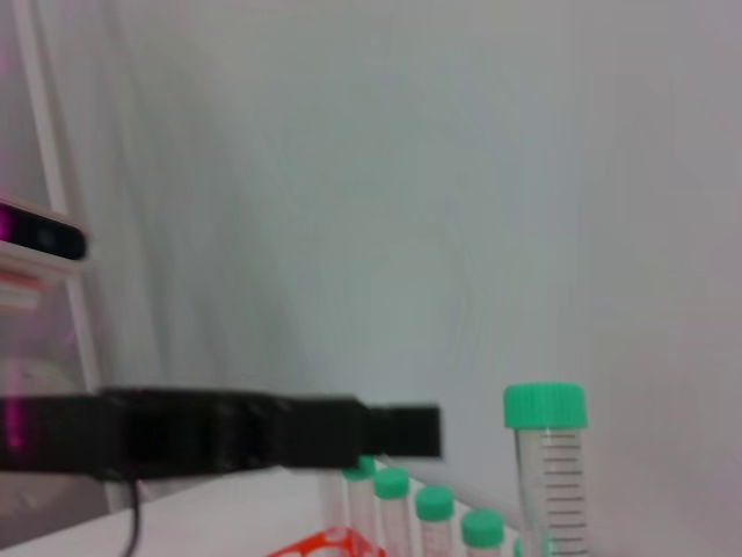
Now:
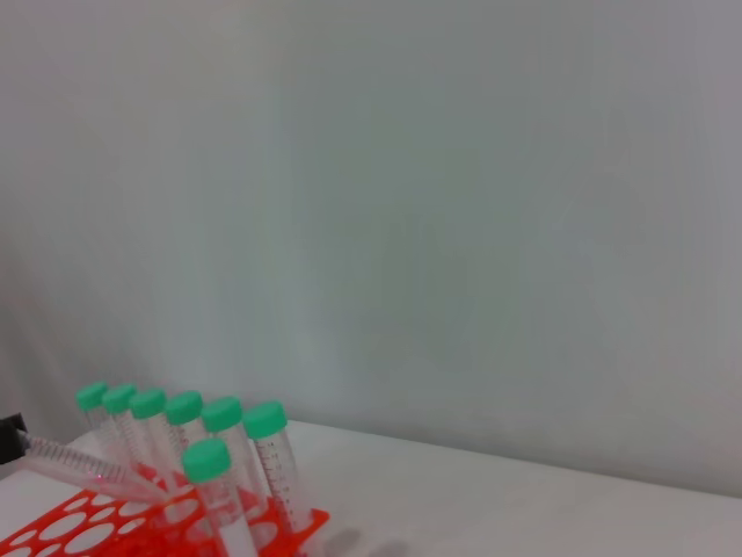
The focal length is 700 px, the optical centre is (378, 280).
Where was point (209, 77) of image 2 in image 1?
[501, 160]
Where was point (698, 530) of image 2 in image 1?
out of view
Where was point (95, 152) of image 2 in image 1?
[355, 201]
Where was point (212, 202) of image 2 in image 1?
[465, 277]
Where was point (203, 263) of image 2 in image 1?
[435, 332]
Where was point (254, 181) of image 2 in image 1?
[520, 270]
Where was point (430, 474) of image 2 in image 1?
out of view
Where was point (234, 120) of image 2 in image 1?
[517, 206]
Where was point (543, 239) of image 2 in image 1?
out of view
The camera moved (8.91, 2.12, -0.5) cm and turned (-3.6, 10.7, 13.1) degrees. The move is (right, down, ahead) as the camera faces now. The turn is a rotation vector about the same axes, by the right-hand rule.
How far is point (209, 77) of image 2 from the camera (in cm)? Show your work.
In image 1: (501, 160)
Lens distortion: small
Without the rotation = (501, 160) rotated by (3.6, -10.7, -13.1) degrees = (336, 106)
Parallax in x = 336 - 209 = 127 px
Pixels from centre = 336 - 378 = -42 px
Depth = (focal length * move right - pixels from centre * move ahead) / parallax = (700 * 8.91 - (-42) * (-0.5)) / 127 = (6237 - 21) / 127 = 6216 / 127 = 48.9 cm
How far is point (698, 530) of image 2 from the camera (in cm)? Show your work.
In image 1: out of view, so can't triangulate
Estimated depth ~ 35.7 cm
